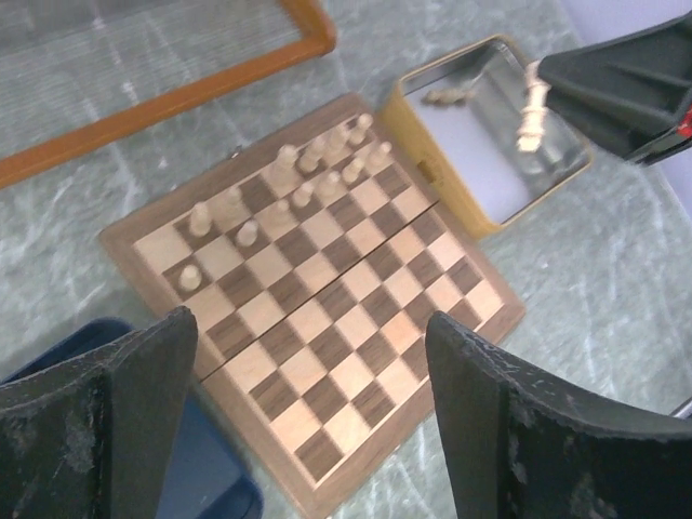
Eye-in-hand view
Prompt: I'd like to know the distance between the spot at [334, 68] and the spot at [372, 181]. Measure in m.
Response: 0.152 m

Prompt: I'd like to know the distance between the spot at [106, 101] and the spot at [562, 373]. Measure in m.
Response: 0.531 m

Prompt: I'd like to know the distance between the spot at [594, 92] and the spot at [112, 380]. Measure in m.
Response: 0.296 m

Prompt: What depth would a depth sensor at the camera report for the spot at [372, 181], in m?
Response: 0.461 m

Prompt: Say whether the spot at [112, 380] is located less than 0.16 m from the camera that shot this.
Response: Yes

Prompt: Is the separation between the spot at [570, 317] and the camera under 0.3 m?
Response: No

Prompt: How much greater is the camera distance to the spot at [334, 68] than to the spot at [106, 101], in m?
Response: 0.098 m

